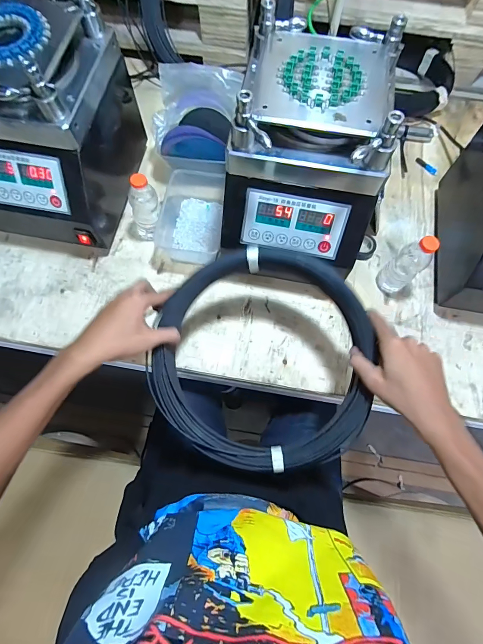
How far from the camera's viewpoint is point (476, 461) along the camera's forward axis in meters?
0.341

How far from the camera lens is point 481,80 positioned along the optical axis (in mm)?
880

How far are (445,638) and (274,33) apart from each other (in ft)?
3.174

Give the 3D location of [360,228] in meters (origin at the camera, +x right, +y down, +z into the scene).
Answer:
(0.177, -0.139, 0.500)

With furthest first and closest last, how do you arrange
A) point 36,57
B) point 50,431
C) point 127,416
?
1. point 127,416
2. point 50,431
3. point 36,57

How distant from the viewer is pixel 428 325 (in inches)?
23.92

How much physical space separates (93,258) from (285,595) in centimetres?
61.0

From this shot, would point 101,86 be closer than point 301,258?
No

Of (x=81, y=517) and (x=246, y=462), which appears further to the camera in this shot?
(x=81, y=517)

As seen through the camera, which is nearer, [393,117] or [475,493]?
[475,493]

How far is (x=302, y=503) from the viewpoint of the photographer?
48.0 cm

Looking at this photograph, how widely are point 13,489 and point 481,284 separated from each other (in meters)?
0.860

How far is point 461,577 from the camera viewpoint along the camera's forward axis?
1.887 feet

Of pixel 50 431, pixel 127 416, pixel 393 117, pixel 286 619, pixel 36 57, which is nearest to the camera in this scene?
pixel 286 619

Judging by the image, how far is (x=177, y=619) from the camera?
0.805 feet

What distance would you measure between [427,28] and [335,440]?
3.038ft

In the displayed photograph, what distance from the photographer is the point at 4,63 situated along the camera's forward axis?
0.443m

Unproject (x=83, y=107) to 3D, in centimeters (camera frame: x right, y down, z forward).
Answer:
(-23.3, -31.6, 49.2)

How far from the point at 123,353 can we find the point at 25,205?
343 millimetres

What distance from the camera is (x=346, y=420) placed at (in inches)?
16.63

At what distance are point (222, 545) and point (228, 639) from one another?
0.293ft

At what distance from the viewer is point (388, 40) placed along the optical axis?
0.456 meters

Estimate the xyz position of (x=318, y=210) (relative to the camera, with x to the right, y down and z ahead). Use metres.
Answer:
(0.113, -0.164, 0.493)
